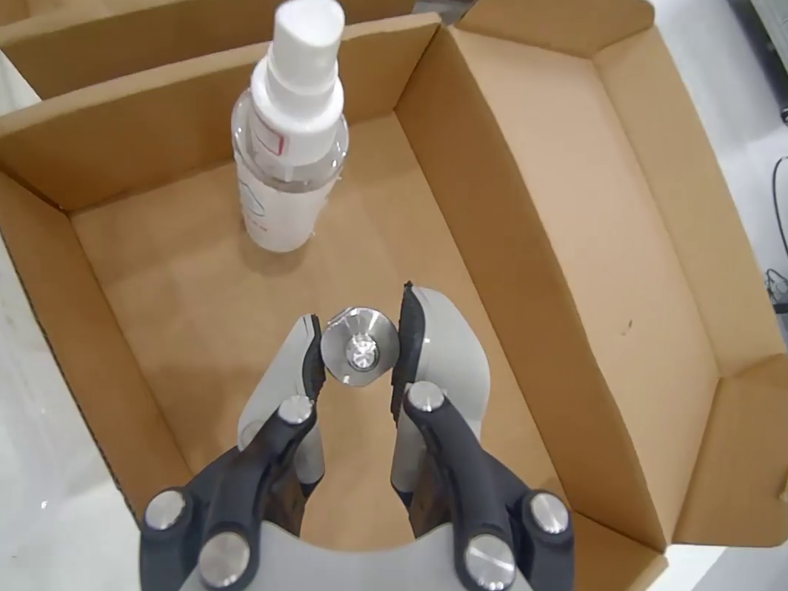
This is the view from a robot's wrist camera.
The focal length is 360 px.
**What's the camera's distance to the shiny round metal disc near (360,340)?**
The camera is separated from the shiny round metal disc near (360,340) by 0.114 meters.

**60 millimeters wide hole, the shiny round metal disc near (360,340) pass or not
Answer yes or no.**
Yes.

